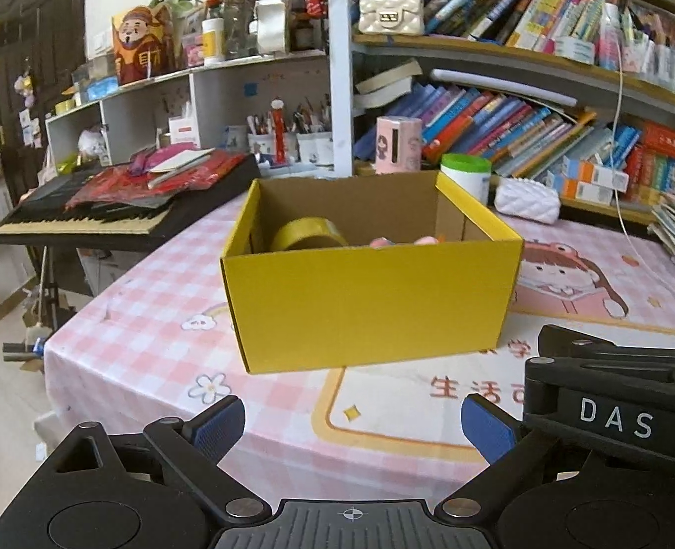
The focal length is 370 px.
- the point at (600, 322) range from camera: 36.2 cm
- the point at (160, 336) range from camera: 37.1 cm
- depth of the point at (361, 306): 29.1 cm
